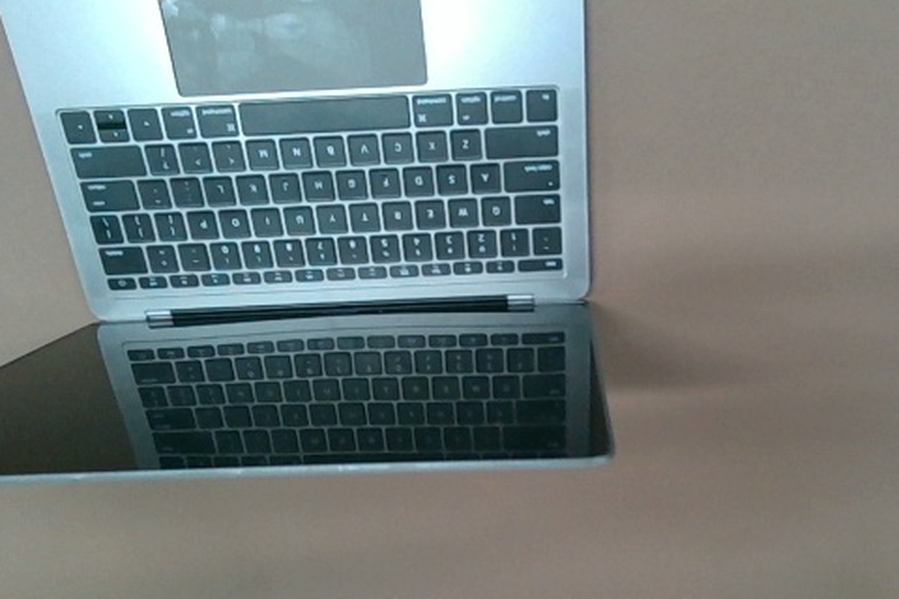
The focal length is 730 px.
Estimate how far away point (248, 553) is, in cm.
51.1
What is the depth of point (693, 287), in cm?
44.1
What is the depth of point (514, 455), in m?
0.258
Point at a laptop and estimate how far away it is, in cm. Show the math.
Position in the image: (315, 156)
Edges: (60, 211), (587, 211)
Size in pixels = 587 − 60 = 527 px
True size ≈ 30.3 cm
Depth = focal length × true size ÷ size in pixels = 730 × 30.3 ÷ 527 = 42.0 cm
